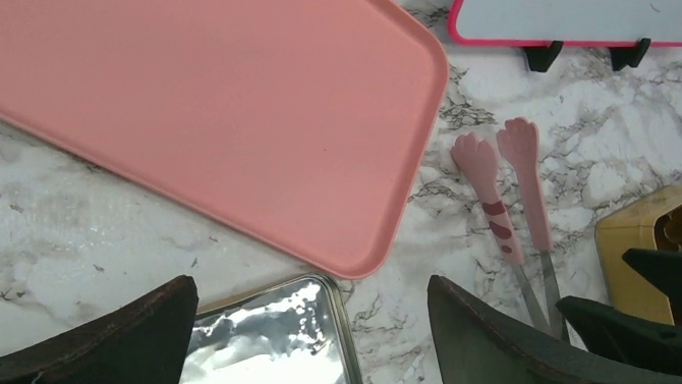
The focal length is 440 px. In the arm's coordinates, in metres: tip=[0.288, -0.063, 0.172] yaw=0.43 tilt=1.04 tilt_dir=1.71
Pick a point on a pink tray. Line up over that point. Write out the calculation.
Pink tray: pixel (247, 92)
Spot straight below the gripper: (211, 280)
Error right in the picture ≈ 0.019 m
Error up in the picture ≈ 0.130 m
Picture right, in the arm's axes = (cos(yaw), sin(yaw)) = (cos(0.43), sin(0.43)) = (0.909, 0.417)
Picture up, in the arm's axes = (-sin(yaw), cos(yaw)) = (-0.417, 0.909)
Move = error right × picture right + error up × picture up = 0.019 × (0.909, 0.417) + 0.130 × (-0.417, 0.909) = (-0.037, 0.126) m
Target = tip + move = (0.288, -0.063) + (-0.037, 0.126) = (0.251, 0.063) m
Distance to move = √((-0.037)² + 0.126²) = 0.131 m
Lined up before the move (within 0.02 m)? 0.131 ≥ 0.02, so no
